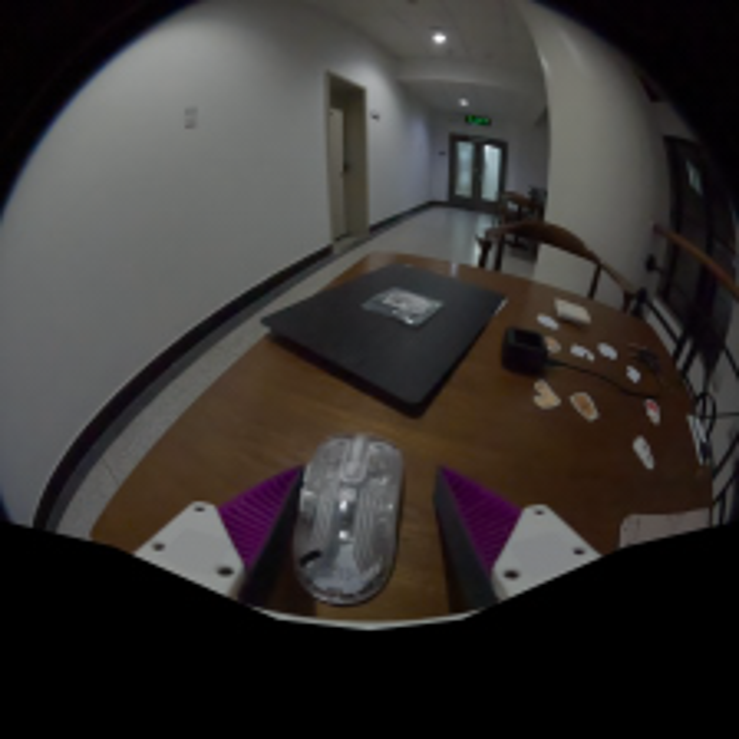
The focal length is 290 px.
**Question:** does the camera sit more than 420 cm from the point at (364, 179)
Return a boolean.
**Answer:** False

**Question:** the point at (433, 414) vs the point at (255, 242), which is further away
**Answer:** The point at (255, 242).

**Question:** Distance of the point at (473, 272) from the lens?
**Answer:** About 53 cm.

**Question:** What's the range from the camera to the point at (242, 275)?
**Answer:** About 194 cm.

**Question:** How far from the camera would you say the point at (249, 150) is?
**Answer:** About 144 cm.

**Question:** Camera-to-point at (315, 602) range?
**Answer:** About 13 cm.

